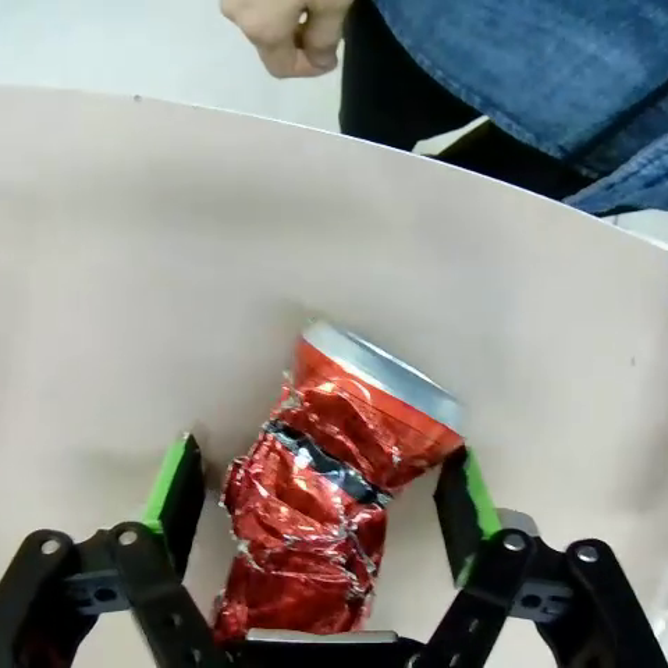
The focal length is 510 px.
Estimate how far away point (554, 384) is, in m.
0.158
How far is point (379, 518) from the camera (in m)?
0.126
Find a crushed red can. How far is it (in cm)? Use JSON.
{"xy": [330, 517], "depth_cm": 12.1}
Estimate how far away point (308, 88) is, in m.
0.954
